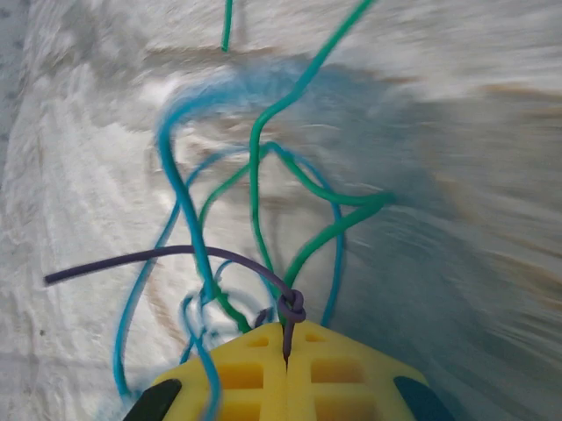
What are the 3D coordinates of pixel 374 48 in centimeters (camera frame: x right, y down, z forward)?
(2.9, -5.1, 10.8)

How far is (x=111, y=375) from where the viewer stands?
19.3cm

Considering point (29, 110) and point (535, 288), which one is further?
point (29, 110)

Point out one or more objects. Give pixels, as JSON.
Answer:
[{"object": "purple-grey cable", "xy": [158, 254]}, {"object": "green strand", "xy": [256, 175]}]

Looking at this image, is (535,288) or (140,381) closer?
(535,288)

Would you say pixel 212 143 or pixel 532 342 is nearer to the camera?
pixel 532 342

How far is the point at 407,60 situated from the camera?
0.10m

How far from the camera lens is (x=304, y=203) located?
4.72 inches

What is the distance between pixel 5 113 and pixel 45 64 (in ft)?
0.53

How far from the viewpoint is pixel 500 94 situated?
0.279 feet

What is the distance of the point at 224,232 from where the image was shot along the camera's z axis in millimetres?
144

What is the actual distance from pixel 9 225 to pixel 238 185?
33.3 centimetres

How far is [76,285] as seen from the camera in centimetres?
23.2

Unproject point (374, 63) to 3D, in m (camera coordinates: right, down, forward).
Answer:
(0.029, -0.046, 0.107)

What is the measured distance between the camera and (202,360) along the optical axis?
0.233 ft

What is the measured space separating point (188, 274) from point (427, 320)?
10.5 centimetres

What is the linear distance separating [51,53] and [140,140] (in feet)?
0.67

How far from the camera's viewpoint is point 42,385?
0.25 metres
